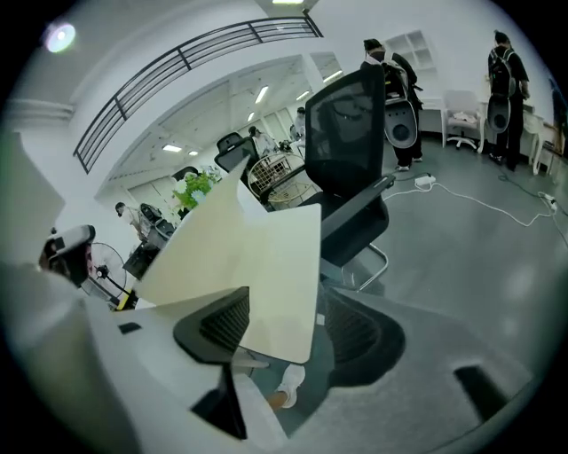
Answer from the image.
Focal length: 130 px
From this vantage point, how far off is the spot at x=376, y=279 (cm)? Use a full sentence. -> The depth of the spot at x=376, y=279 is 67.2 centimetres.
I'd like the distance from the camera to the spot at x=335, y=229. I need it in cm. Use a full sentence. -> From where the picture was taken, the spot at x=335, y=229 is about 27.9 centimetres away.
Can you see a black office chair? -> Yes.
